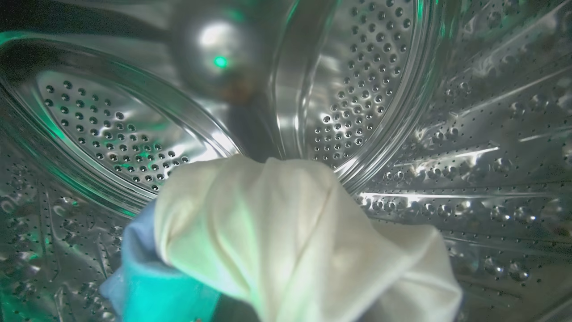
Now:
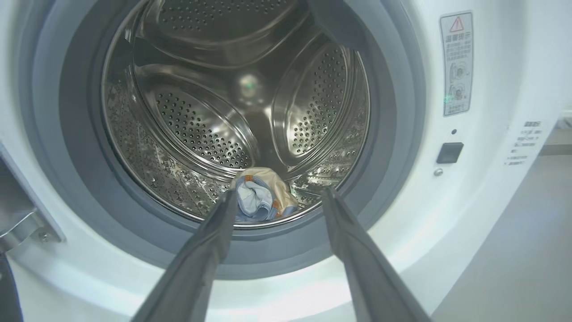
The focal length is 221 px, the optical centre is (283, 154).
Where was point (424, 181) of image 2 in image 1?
out of view
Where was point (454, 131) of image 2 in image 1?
out of view
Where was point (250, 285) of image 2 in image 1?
out of view
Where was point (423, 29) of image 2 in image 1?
out of view
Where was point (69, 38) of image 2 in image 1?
out of view
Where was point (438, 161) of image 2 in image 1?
out of view
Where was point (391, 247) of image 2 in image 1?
out of view
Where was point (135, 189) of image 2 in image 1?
out of view
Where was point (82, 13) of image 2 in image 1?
out of view
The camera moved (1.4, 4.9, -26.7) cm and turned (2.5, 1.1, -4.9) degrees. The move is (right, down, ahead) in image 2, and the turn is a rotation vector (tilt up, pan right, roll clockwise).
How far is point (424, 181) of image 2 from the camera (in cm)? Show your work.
Match in image 1: out of view, so can't triangulate
Estimated depth ≈ 23.5 cm
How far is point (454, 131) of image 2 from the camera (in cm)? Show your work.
Match in image 1: out of view, so can't triangulate
Estimated depth ≈ 20.7 cm
